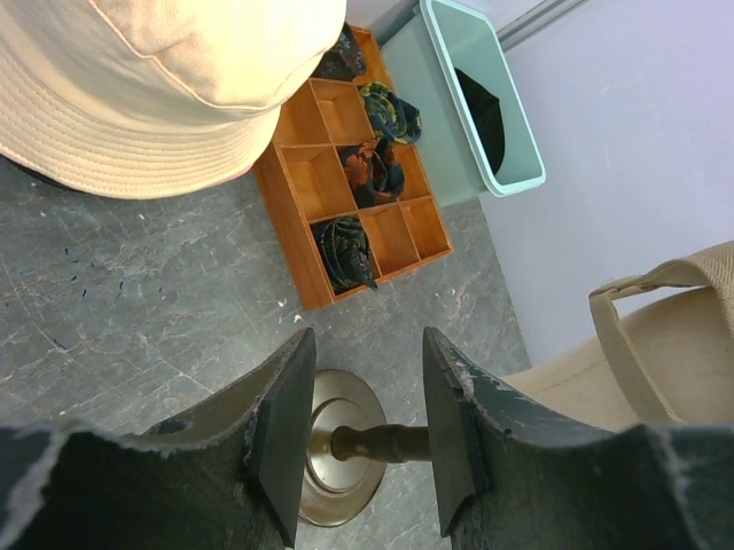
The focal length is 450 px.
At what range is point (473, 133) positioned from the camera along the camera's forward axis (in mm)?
582

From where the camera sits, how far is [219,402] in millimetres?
85

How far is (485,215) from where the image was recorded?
879mm

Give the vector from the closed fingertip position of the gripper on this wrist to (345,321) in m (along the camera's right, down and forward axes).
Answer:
(-0.032, 0.038, 0.389)

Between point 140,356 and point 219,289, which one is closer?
point 140,356

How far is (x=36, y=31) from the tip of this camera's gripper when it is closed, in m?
0.225

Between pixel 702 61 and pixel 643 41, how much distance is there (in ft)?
0.291

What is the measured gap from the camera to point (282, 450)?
89 millimetres

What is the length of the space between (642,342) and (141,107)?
305 millimetres

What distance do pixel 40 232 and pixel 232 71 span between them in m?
0.227

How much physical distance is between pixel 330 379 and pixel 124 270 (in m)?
0.223

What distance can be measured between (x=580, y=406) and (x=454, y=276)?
0.488 meters

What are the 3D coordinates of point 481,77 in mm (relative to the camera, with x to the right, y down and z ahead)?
(181, -334, 755)

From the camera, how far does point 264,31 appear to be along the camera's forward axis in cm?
22.3

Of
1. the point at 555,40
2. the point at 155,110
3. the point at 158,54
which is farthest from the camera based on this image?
the point at 555,40

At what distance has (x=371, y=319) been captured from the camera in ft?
1.872

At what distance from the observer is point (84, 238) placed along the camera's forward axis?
35.7cm

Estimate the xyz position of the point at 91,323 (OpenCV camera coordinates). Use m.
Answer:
(-0.221, 0.039, 0.346)

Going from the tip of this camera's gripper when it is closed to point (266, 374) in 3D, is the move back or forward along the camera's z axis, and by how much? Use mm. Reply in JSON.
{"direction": "back", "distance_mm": 49}

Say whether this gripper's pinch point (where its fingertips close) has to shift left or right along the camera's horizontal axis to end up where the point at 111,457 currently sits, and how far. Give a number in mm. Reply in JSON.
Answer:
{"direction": "left", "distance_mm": 20}

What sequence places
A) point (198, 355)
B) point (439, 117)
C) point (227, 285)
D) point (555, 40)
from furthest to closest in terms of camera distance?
point (555, 40), point (439, 117), point (227, 285), point (198, 355)

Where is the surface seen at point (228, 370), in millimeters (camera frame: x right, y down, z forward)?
(-136, 91, 419)

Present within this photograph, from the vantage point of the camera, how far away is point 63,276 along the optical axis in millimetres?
340

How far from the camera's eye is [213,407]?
0.082 m

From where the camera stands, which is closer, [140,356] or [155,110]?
[155,110]

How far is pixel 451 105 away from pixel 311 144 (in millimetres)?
212

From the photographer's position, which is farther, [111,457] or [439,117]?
[439,117]
